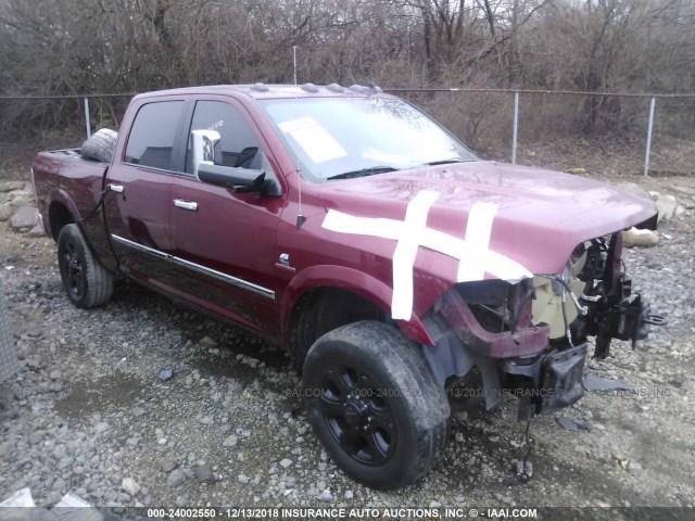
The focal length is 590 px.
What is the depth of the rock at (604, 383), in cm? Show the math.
Endpoints: (582, 383), (629, 384)
Physical size ≈ 29.4 cm
Size in the image = √((629 − 582)² + (384 − 383)²) = 47 px
Depth = focal length × physical size / size in the image = 590 × 29.4 / 47 = 369.1 cm
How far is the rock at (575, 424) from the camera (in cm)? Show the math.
Endpoints: (555, 420), (590, 429)
Physical size ≈ 20.7 cm
Size in the image = √((590 − 555)² + (429 − 420)²) = 36 px
Depth = focal length × physical size / size in the image = 590 × 20.7 / 36 = 339.2 cm
